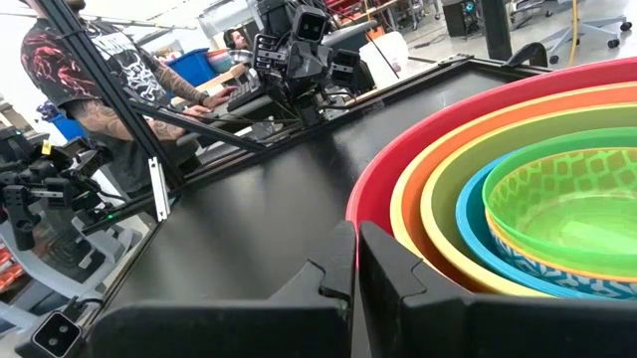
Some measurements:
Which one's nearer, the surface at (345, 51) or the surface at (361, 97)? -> The surface at (345, 51)
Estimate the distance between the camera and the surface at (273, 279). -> 335 mm
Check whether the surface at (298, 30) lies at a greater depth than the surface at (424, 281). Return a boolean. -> True
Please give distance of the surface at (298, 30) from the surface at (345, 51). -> 92 mm
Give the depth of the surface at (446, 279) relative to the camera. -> 66 mm
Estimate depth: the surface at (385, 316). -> 71 mm
